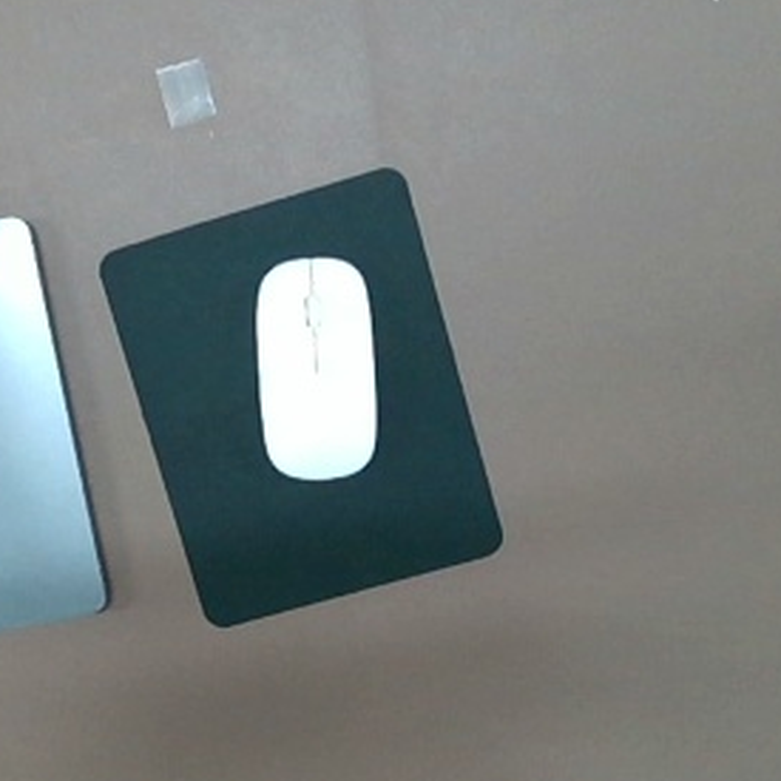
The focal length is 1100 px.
Q: What's the end-to-end length of the white mouse located at x=316, y=330?
A: roughly 4.5 inches
Q: How wide must the gripper open to fit around the white mouse located at x=316, y=330?
A: roughly 2.3 inches
Q: Say the depth of the white mouse located at x=316, y=330.
A: roughly 22.1 inches
